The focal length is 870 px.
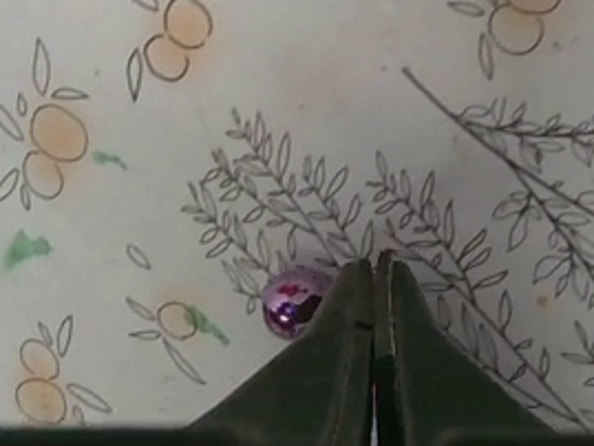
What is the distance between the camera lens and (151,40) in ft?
0.523

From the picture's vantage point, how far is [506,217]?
0.145m

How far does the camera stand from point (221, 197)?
164 millimetres

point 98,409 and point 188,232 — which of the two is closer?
point 188,232

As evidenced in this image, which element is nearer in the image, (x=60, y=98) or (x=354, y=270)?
(x=354, y=270)

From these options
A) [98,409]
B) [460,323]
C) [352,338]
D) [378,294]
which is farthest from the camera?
[98,409]

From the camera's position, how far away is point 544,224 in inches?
5.61

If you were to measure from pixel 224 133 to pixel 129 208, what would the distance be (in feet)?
0.087

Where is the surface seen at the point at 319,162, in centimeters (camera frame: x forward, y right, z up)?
(15.4, 0.4, 1.1)

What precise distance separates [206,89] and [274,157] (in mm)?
18

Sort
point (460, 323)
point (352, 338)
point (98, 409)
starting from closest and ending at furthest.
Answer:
point (352, 338)
point (460, 323)
point (98, 409)

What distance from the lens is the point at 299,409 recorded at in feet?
0.283

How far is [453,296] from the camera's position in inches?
6.02

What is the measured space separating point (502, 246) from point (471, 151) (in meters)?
0.017

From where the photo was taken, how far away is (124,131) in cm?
16.7

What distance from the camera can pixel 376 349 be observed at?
10.7 centimetres

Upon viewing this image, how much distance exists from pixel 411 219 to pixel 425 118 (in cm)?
1.8

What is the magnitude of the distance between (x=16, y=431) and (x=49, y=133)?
0.144m

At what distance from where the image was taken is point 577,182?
138mm

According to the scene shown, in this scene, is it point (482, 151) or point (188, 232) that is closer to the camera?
point (482, 151)

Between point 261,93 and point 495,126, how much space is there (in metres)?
0.042

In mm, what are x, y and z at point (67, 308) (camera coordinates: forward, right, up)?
(186, -47, -17)

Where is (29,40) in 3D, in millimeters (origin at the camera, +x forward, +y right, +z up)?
(169, -51, 35)
